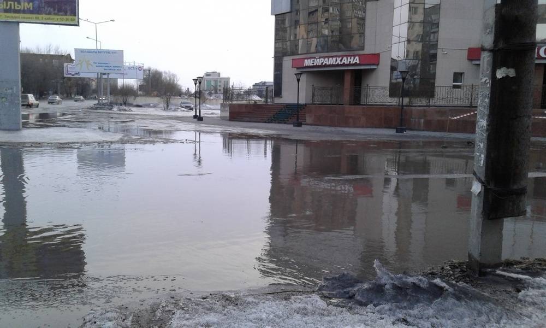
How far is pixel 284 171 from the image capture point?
1262 cm

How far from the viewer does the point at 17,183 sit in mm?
9969

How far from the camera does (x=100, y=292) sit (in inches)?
180

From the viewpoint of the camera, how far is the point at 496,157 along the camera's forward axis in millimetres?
4770

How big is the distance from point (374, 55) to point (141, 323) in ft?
110

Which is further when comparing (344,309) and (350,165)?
(350,165)

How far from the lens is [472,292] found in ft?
13.9

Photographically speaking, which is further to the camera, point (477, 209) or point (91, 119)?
point (91, 119)

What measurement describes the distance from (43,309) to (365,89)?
1312 inches

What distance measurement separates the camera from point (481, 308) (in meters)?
3.98

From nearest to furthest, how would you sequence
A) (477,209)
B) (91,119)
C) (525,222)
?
1. (477,209)
2. (525,222)
3. (91,119)

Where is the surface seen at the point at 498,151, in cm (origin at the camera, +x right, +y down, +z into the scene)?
(233, -13, 475)

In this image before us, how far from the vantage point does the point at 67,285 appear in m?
4.76

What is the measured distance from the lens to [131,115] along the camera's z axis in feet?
164

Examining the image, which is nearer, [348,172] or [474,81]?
[348,172]

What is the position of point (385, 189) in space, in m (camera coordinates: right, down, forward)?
(2.52, 0.58, 10.27)

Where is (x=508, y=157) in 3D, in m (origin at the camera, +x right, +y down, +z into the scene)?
(2.43, -0.07, 4.75)

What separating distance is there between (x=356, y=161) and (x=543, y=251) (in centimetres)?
919

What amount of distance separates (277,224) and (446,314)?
363cm

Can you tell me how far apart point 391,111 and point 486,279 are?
26.9 meters

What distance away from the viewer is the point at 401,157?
16.5m

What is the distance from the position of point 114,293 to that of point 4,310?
94 centimetres

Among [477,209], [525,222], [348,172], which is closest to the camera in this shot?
[477,209]
